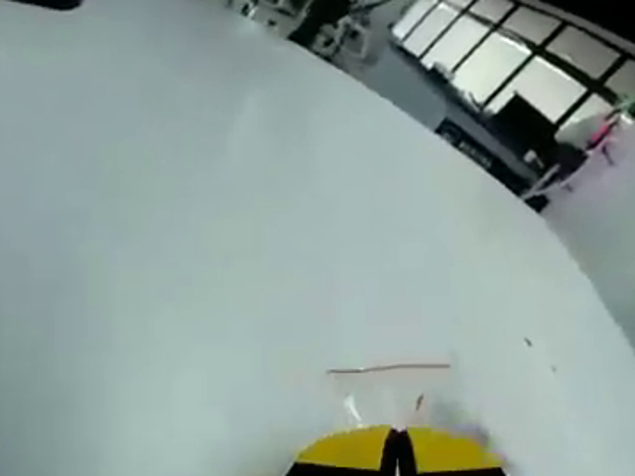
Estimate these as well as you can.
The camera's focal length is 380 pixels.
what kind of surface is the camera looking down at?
it's a big, smooth white tabletop with a curved edge.
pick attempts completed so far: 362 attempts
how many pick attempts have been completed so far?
362 pick attempts have been completed so far.
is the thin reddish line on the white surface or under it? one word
on
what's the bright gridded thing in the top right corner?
it looks like a big window split into panes by dark frames.
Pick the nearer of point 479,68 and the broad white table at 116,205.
The broad white table at 116,205.
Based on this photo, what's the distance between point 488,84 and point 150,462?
~4592 millimeters.
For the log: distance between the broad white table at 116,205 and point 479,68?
~4786 millimeters.
